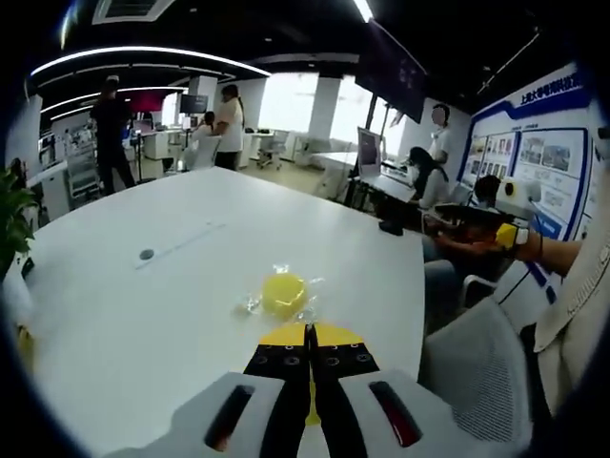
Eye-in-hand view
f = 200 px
Question: Looking at this photo, is the surface at x=389, y=184 or the round yellow silicone block at x=284, y=292 farther from where the picture was taken?
Answer: the surface at x=389, y=184

Question: If you measured straight from the surface at x=296, y=146 to the round yellow silicone block at x=284, y=292 with a ruler, what would you get, in inches?
Answer: around 200.9 inches

Question: So how far away from us is the surface at x=252, y=151 in this picture, in inches?
Answer: around 173.6 inches

Question: Measured from the camera, is the surface at x=400, y=93 farther than the surface at x=353, y=278?
Answer: yep

Question: Is it the surface at x=296, y=146 or the surface at x=393, y=365 that's closer to the camera?
Answer: the surface at x=393, y=365

